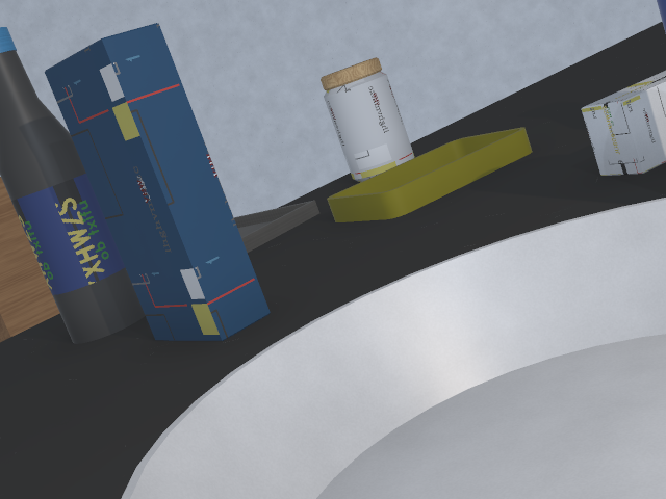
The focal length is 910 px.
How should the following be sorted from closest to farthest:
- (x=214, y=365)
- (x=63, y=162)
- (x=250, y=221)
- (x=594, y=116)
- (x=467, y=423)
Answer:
(x=467, y=423) → (x=214, y=365) → (x=594, y=116) → (x=63, y=162) → (x=250, y=221)

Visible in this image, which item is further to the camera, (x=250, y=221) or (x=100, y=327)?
(x=250, y=221)

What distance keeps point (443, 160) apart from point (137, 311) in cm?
33.1

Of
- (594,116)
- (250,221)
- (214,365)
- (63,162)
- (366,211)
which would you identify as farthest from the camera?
(250,221)

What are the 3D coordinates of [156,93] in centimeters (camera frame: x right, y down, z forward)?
(-10.0, -8.9, 51.9)

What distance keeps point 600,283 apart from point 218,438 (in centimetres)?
14.9

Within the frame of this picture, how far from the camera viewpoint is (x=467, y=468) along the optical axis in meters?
0.274

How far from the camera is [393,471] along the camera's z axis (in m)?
0.289

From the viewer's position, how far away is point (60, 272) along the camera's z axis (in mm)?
658

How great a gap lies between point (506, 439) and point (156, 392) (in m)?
0.248

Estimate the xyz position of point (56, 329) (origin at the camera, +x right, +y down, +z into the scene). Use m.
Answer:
(-0.232, 0.067, 0.767)

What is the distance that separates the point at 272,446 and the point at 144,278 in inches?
11.82

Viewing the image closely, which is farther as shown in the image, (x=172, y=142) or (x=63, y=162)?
(x=63, y=162)

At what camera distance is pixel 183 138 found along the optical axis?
52.8cm

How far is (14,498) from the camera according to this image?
1.315 ft

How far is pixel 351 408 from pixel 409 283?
5.5 cm

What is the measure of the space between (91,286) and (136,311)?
0.040 metres

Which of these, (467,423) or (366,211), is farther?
(366,211)

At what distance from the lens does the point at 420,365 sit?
1.091 feet

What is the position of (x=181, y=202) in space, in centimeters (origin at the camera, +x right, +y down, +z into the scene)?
(-8.7, -2.7, 52.4)

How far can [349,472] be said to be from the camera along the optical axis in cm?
29.9

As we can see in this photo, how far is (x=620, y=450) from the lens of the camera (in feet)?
0.829

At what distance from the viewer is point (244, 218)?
0.935m
